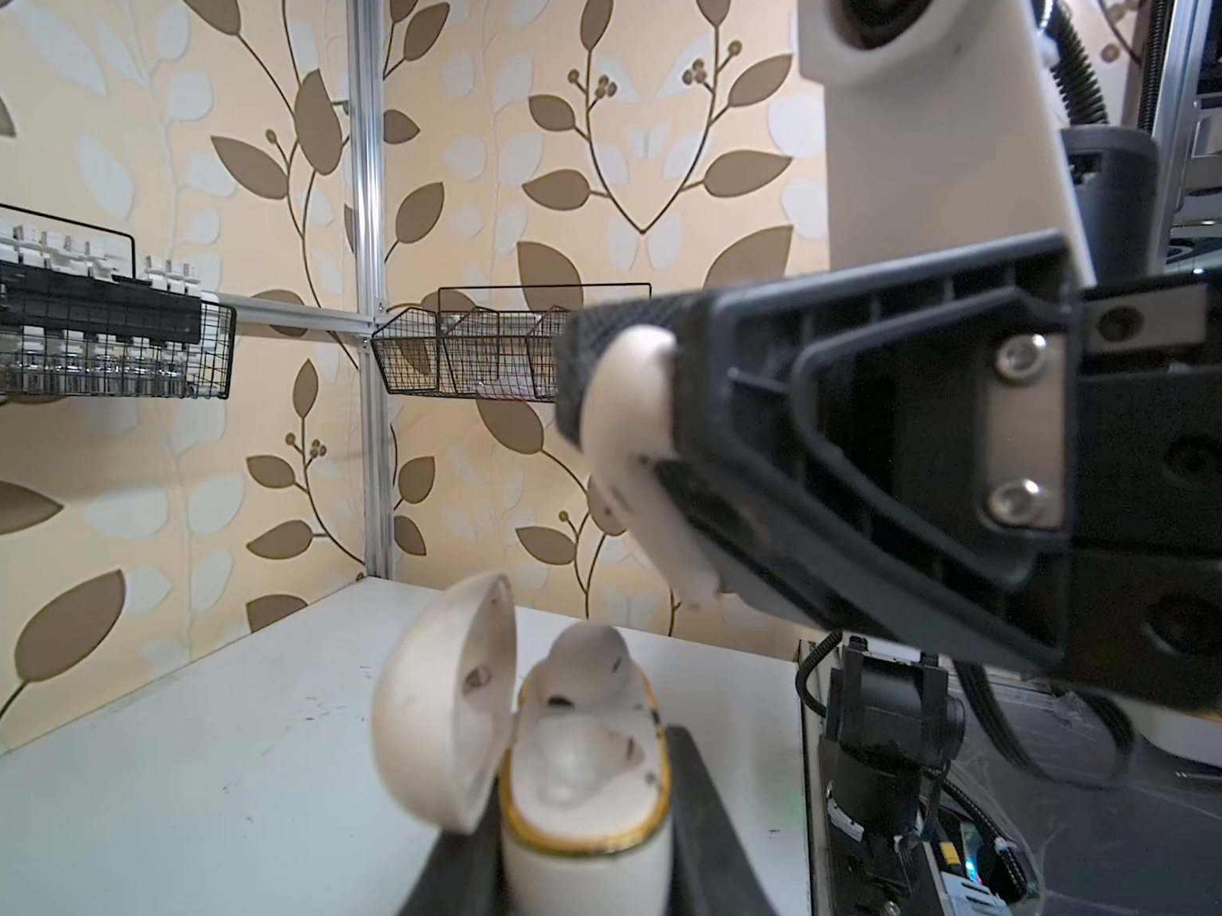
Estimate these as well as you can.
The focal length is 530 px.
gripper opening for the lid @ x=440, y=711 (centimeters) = 2.1
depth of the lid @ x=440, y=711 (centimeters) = 6.7
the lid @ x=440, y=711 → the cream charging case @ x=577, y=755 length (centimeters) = 2.0
